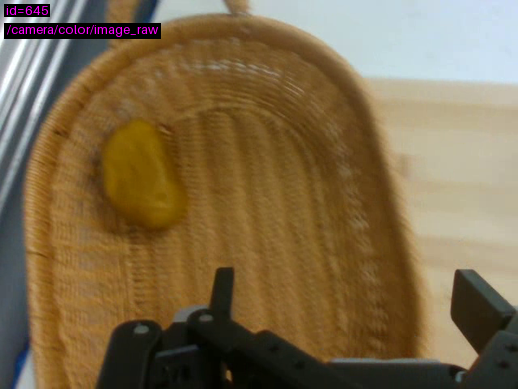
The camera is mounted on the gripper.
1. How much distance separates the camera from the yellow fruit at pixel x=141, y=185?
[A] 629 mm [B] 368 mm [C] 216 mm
B
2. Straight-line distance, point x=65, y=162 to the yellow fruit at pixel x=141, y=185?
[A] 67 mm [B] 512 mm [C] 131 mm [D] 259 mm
A
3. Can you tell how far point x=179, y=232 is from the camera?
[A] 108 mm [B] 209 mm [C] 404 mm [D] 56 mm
C
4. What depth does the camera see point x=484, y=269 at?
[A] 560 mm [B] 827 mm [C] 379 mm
C
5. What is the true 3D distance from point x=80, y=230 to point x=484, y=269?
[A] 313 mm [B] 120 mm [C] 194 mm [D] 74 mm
A
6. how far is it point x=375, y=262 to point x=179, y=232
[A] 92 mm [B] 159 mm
B
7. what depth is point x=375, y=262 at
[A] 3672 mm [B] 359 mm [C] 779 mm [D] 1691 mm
B
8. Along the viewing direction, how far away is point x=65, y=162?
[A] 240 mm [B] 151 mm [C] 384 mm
C
